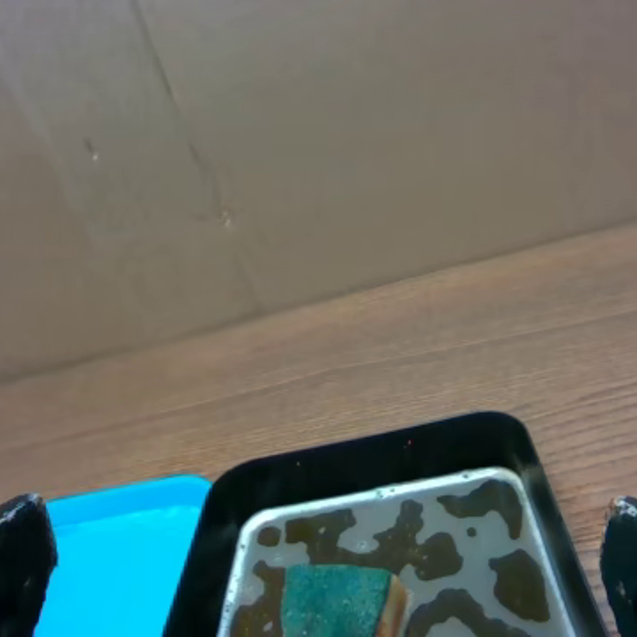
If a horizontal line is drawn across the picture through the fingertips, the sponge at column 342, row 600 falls below it.
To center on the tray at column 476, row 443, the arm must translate right.
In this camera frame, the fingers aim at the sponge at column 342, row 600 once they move down.
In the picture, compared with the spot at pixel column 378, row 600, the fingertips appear higher.
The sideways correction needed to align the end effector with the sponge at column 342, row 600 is 0.8 cm right.
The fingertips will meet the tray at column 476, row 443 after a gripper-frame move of 8.5 cm right, 12.9 cm down and 19.5 cm forward.
